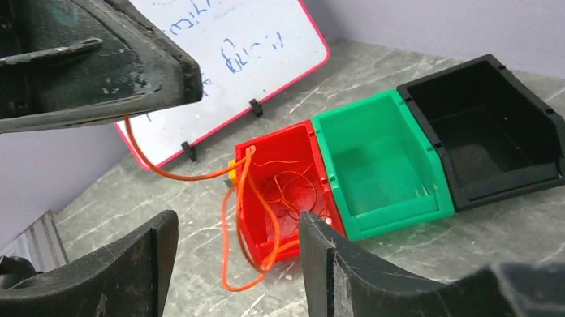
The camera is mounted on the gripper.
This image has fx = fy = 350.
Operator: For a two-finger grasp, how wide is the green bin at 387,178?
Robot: About 12.0 centimetres across.
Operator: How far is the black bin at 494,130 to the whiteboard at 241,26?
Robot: Just about 44.5 centimetres.
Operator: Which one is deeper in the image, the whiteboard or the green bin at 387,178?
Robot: The whiteboard is further away.
